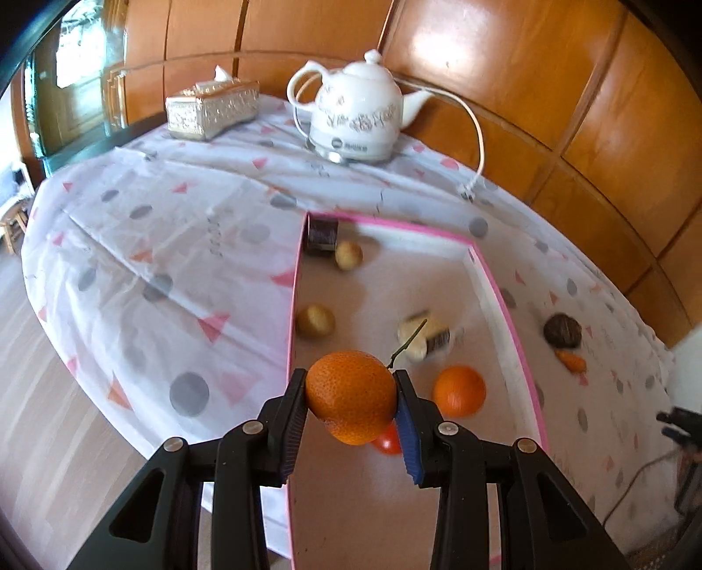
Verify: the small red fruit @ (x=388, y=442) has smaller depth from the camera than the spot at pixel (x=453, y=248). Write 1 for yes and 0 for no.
1
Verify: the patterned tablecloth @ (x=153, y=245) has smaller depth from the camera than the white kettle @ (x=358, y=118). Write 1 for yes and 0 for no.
1
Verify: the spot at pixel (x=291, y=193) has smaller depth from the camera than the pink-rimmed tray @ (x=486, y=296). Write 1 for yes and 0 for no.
0
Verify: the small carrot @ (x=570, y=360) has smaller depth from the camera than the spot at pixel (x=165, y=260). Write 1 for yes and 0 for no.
0
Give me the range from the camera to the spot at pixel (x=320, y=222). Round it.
22 centimetres
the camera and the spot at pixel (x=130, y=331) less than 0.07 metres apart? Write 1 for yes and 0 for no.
0
